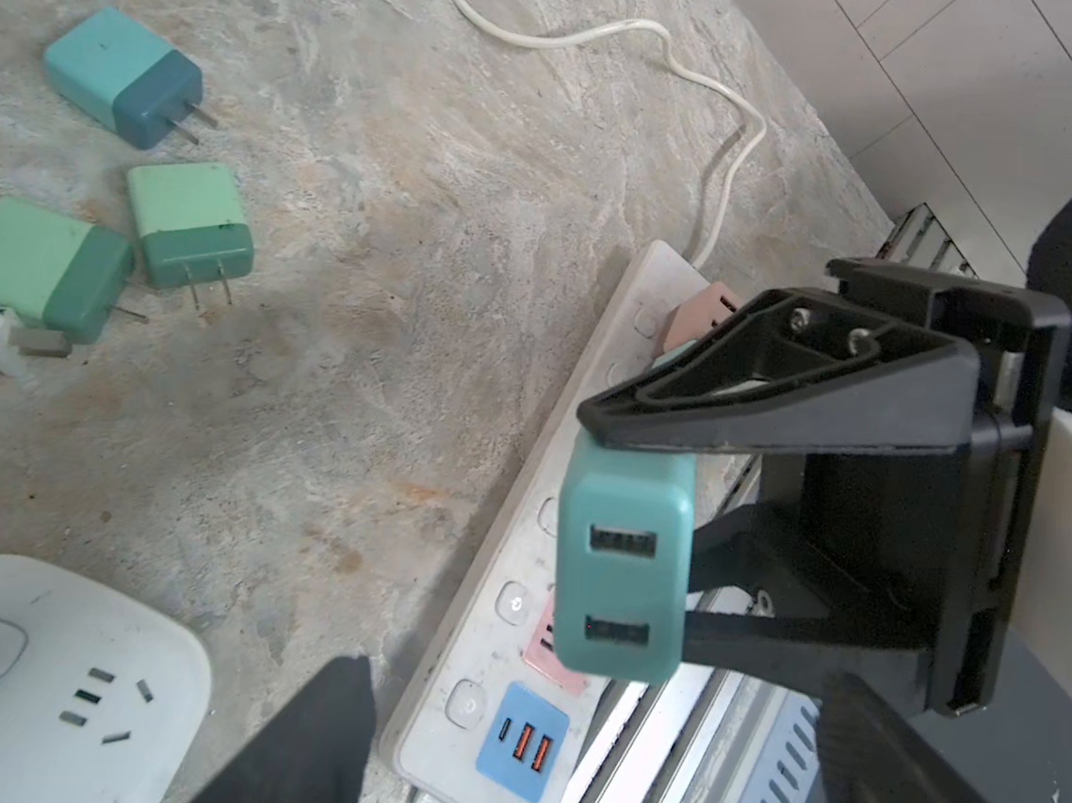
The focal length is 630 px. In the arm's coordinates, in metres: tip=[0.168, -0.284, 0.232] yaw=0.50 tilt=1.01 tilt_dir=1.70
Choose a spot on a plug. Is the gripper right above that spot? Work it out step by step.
Plug: at (627, 573)
Spot straight below the gripper: (321, 664)
Offset right in the picture: about 0.017 m
Offset up in the picture: about 0.017 m
Picture right, in the arm's axes = (cos(yaw), sin(yaw)) = (cos(0.50), sin(0.50)) = (0.878, 0.479)
Picture up, in the arm's axes = (-sin(yaw), cos(yaw)) = (-0.479, 0.878)
Move = offset right * picture right + offset up * picture up = 0.017 * (0.878, 0.479) + 0.017 * (-0.479, 0.878) = (0.007, 0.023) m
Goal = tip + move = (0.168, -0.284) + (0.007, 0.023) = (0.175, -0.261) m
Distance to move = sqrt(0.007^2 + 0.023^2) = 0.024 m
Lined up (within 0.02 m)? 0.024 >= 0.02, so no
